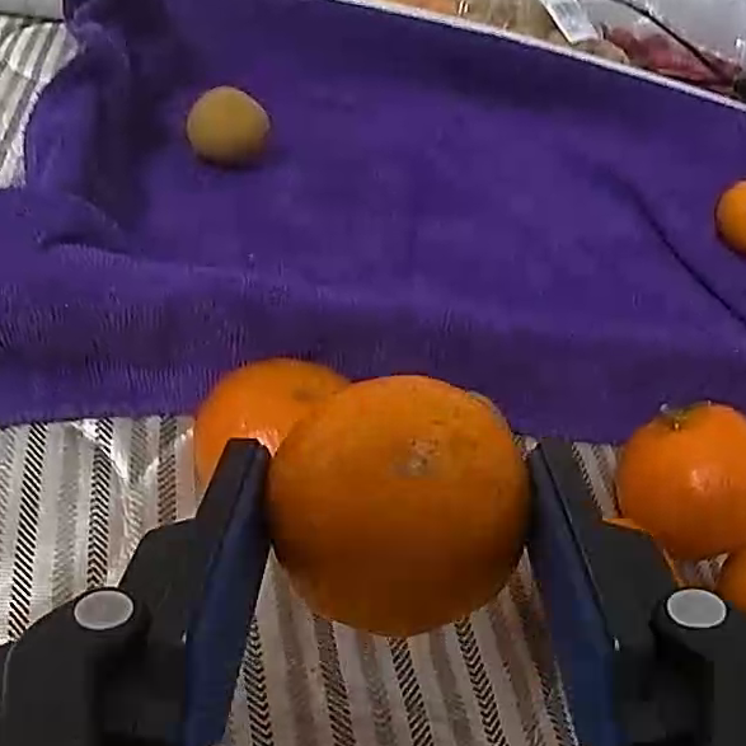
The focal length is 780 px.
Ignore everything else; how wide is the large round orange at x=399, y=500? 1.5 inches
